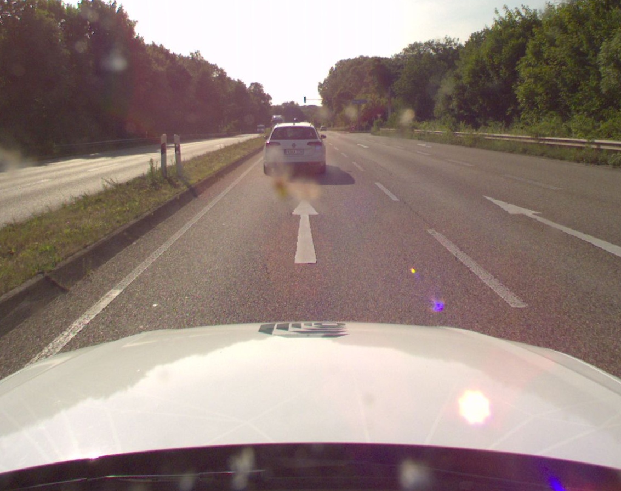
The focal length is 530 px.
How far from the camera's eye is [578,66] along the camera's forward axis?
922 inches

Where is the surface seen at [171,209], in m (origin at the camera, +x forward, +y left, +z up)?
(9.13, 2.40, 0.63)

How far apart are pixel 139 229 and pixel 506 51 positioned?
29308 millimetres

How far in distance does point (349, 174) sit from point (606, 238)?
8.75 m

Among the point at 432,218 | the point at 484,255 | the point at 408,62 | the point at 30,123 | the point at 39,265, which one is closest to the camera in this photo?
the point at 39,265

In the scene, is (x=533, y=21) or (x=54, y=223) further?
(x=533, y=21)

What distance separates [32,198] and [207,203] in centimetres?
403

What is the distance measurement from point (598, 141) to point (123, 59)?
46.2 m

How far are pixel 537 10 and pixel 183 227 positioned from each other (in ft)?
102

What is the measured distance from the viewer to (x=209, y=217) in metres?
8.66

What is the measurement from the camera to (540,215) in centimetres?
854

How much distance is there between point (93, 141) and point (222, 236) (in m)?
42.0

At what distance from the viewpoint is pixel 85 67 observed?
46154 millimetres

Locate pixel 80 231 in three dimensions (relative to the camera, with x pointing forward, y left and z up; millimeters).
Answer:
(6731, 2905, 198)

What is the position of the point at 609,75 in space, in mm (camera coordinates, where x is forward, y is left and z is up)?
(20189, -11642, 6523)

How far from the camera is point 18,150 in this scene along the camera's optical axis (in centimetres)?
3313

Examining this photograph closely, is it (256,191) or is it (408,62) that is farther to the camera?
(408,62)

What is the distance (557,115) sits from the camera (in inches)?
961

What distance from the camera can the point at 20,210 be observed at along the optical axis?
377 inches

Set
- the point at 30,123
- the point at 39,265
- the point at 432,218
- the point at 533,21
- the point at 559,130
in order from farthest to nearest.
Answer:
the point at 30,123 > the point at 533,21 > the point at 559,130 > the point at 432,218 > the point at 39,265

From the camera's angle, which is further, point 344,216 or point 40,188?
point 40,188

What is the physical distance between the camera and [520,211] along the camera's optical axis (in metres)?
8.94

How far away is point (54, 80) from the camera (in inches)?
1428
